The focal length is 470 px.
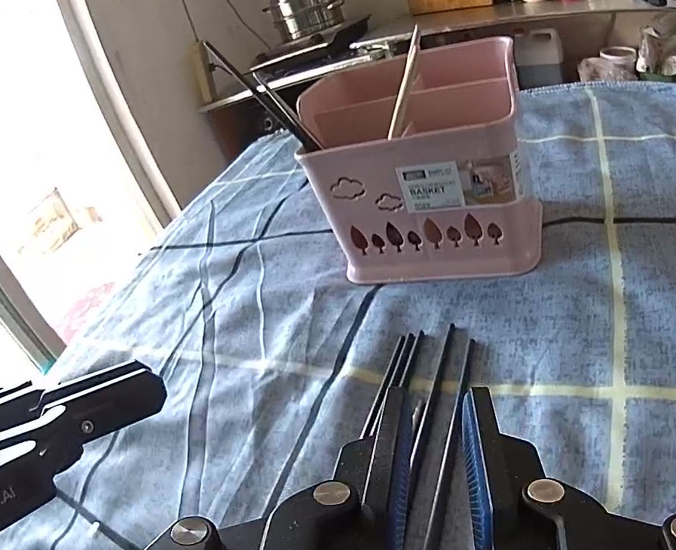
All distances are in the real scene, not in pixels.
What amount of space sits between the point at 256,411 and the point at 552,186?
0.964 feet

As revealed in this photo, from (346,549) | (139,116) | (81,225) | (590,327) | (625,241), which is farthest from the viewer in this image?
(81,225)

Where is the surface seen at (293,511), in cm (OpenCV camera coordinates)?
(-0.9, 4.1, 7.4)

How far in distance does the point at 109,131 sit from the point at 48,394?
1511 mm

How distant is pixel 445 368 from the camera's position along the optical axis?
0.260 metres

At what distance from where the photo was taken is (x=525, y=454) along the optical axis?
0.089m

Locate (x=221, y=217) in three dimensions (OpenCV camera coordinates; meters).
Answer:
(-0.147, -0.070, 0.562)

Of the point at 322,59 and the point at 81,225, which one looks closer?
the point at 322,59

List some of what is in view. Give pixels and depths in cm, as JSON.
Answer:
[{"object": "dark chopsticks", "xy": [443, 477], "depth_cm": 20.6}]

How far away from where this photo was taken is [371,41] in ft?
4.064

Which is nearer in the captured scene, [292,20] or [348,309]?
[348,309]

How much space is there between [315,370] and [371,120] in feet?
0.578

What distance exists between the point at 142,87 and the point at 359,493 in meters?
1.638

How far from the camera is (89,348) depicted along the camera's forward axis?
453 mm

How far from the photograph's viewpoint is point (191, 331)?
39.2 cm

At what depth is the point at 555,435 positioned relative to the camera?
19.5cm

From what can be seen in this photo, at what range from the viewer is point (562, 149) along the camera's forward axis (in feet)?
1.329

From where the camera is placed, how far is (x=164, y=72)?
57.55 inches
